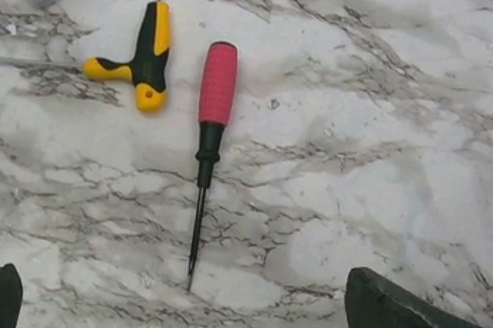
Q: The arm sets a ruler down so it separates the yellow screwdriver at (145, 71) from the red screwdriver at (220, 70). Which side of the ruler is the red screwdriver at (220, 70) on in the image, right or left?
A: right
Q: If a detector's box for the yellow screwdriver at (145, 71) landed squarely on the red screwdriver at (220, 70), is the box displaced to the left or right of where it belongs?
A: right
